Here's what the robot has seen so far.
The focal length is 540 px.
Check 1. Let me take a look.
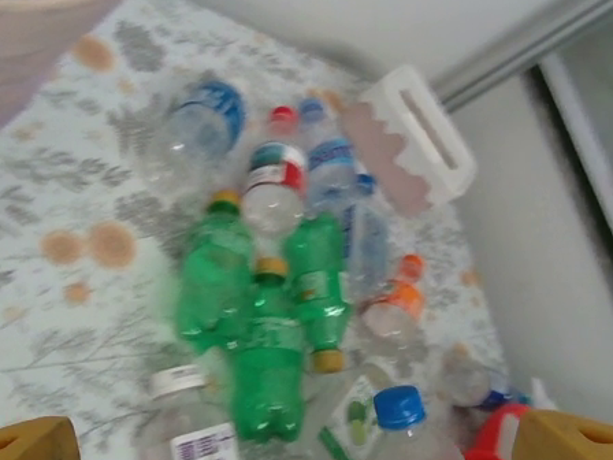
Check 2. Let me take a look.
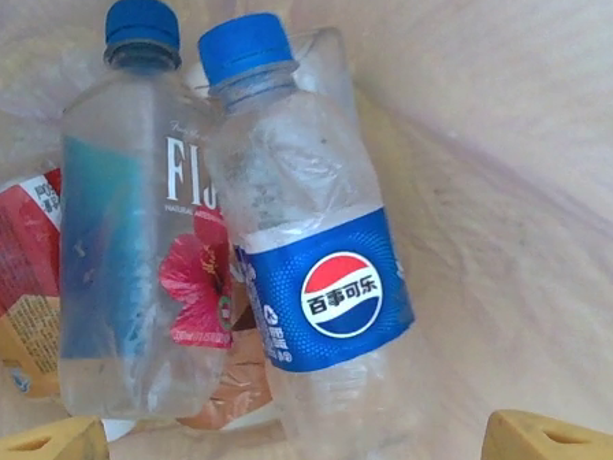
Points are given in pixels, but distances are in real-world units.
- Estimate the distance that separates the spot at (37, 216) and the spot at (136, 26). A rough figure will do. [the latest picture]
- 0.08 metres
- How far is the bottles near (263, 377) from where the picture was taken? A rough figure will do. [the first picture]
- Close to 0.44 metres.
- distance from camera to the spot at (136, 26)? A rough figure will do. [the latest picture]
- It's about 0.19 metres away.
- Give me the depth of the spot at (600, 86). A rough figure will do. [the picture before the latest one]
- Roughly 0.87 metres from the viewpoint.
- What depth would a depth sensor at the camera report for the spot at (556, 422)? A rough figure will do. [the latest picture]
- 0.09 metres, roughly.
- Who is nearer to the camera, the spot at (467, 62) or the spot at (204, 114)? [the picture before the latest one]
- It's the spot at (204, 114).
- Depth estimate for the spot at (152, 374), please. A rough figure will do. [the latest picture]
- Approximately 0.17 metres.
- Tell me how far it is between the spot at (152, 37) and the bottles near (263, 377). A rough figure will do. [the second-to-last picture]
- Just about 0.37 metres.
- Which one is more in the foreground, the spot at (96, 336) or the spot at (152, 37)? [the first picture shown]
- It looks like the spot at (96, 336) is nearer.
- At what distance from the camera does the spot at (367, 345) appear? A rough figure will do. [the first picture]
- 0.61 metres, roughly.
